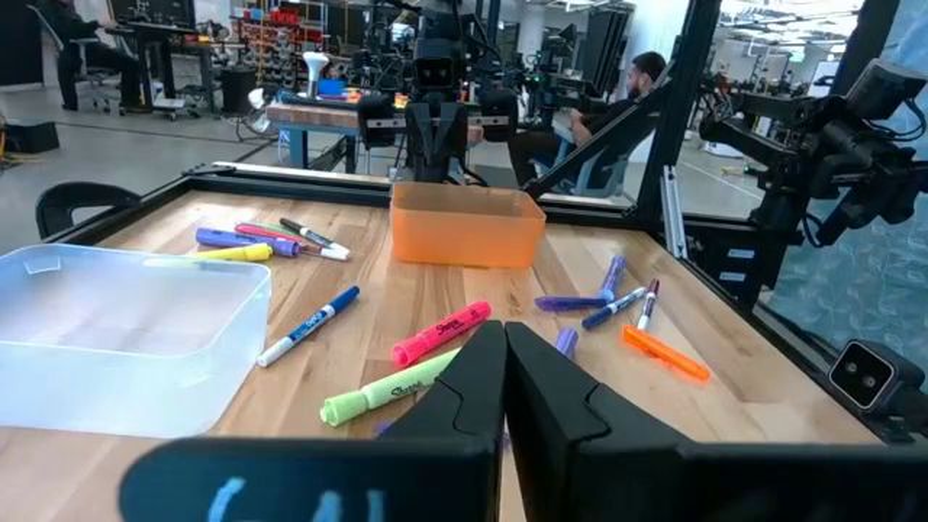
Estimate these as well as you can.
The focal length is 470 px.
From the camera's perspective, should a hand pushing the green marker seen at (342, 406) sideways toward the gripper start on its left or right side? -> Left.
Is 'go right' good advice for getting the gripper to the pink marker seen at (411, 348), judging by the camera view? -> No.
